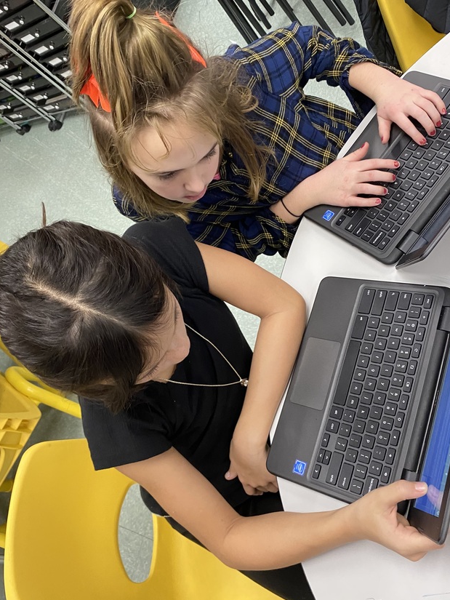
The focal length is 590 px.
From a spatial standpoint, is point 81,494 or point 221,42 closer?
point 81,494

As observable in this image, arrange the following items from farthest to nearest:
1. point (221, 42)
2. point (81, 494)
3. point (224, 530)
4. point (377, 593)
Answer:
point (221, 42) > point (81, 494) > point (224, 530) > point (377, 593)

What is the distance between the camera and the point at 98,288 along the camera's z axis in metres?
0.68

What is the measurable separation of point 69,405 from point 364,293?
3.78ft

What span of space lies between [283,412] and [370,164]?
404 mm

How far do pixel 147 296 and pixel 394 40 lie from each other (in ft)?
2.63

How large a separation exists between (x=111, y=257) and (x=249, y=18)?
151cm

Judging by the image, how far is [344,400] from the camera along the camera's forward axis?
2.58 feet

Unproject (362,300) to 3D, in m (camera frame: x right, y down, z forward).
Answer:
(0.19, 0.00, 0.82)

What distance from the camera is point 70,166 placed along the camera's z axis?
249 cm

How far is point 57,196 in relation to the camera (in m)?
2.44

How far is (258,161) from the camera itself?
3.38 ft

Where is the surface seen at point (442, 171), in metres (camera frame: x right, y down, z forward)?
(0.32, -0.19, 0.85)

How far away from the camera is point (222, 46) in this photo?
7.43 ft

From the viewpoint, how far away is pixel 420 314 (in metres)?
0.78

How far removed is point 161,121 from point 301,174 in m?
0.34

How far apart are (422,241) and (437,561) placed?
41 centimetres

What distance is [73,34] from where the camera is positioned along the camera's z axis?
823 millimetres

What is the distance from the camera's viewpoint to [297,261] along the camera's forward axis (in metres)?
0.93

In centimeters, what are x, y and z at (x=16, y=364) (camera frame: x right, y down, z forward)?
(-74, 23, 212)

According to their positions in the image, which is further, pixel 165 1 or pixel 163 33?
pixel 165 1

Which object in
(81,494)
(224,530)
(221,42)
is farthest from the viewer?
(221,42)
